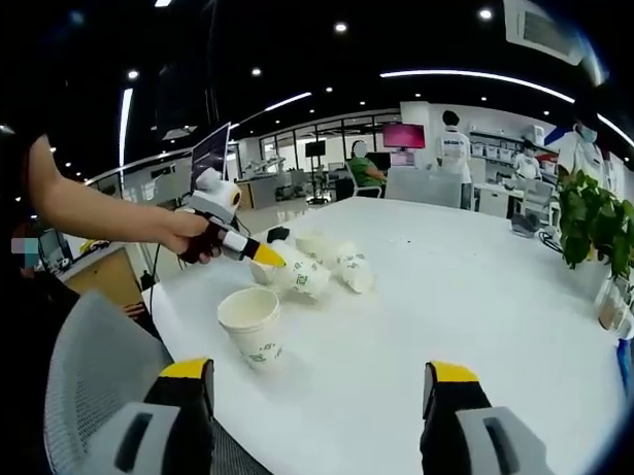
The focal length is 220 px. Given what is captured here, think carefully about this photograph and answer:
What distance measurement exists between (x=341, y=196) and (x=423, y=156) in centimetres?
204.9

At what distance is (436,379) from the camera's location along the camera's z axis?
0.238 feet

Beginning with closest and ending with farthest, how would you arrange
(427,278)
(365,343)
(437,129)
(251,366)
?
(251,366), (365,343), (427,278), (437,129)

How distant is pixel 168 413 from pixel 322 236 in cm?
41.5

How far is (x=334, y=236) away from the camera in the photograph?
0.677 meters

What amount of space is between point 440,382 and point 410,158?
3136 millimetres

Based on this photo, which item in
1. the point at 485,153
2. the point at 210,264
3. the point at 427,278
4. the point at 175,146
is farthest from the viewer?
the point at 175,146

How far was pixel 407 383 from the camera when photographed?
0.194m

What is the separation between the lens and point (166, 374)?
0.220 ft

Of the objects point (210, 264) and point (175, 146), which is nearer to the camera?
point (210, 264)

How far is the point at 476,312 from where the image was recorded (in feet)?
0.917

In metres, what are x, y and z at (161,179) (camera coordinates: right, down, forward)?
(-4.048, -1.620, 4.490)

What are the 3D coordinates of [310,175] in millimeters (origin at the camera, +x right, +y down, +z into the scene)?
(-151, -1527, 5206)

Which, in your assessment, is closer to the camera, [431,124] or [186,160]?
[431,124]

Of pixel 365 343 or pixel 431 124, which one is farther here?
pixel 431 124

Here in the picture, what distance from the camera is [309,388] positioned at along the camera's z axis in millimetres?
206

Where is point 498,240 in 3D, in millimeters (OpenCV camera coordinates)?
(610, -7, 544)

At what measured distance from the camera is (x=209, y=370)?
0.272 feet

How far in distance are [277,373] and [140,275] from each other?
2.348m

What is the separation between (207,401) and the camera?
64mm

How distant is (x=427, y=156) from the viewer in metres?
3.968

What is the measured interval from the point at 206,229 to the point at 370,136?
5.512 m

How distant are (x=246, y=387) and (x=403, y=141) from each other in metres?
3.050
